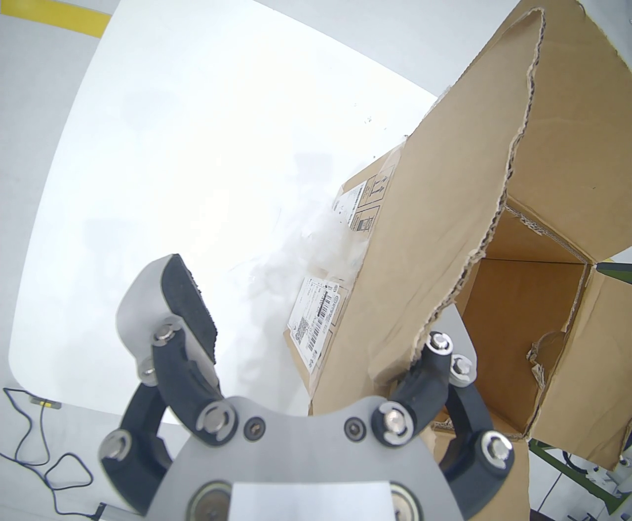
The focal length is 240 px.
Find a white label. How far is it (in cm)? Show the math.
Position in the image: (319, 299)
Edge pixels: (298, 352), (325, 280)
Apparent size = sqrt((325 - 298)^2 + (352 - 280)^2) = 77 px
True size: about 8.2 cm
Distance = focal length * true size / apparent size = 240 * 8.2 / 77 = 25.6 cm
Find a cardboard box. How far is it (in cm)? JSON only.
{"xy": [451, 223], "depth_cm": 9.1}
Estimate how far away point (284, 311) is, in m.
0.337
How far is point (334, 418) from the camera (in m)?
0.060
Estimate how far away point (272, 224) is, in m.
0.326
